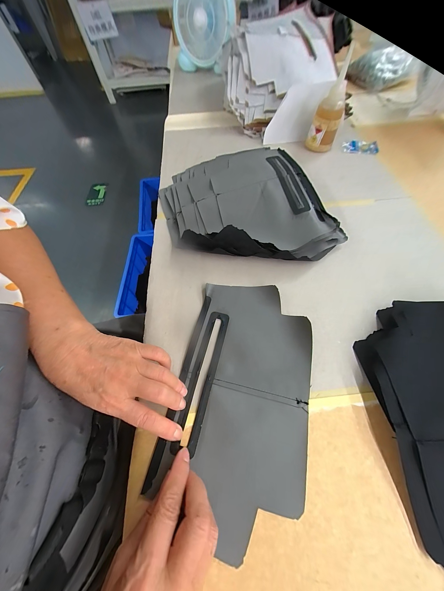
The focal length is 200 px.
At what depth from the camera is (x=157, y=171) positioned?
2425 millimetres

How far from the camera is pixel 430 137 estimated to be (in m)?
0.527

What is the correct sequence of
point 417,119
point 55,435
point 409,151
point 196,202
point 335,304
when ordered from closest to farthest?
point 55,435, point 335,304, point 196,202, point 409,151, point 417,119

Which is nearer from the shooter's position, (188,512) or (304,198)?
(188,512)

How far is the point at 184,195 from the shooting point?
0.430 metres

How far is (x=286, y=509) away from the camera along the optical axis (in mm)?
205

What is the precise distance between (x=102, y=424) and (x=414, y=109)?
101.0 centimetres

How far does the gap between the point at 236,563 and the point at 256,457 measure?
0.267 ft

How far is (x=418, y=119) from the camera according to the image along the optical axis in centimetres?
56.6

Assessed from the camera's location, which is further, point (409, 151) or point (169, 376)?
point (409, 151)

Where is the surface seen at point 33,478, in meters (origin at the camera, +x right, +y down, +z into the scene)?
(-0.152, 0.147, 0.164)

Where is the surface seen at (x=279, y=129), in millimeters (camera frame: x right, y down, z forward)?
(151, -434, 533)

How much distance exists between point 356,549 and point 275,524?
0.075 m

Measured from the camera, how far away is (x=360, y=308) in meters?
0.311

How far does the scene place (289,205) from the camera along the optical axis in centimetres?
34.7

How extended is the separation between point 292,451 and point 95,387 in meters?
0.223

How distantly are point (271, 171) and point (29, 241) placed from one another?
15.88 inches

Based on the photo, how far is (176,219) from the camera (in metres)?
0.396

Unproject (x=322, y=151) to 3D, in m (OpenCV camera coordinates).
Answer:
(0.254, -0.366, 0.519)

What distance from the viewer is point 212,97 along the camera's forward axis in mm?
666

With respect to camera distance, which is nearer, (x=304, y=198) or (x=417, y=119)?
(x=304, y=198)

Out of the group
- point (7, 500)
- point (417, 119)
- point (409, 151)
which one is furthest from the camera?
point (417, 119)

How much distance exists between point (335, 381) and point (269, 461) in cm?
12.5
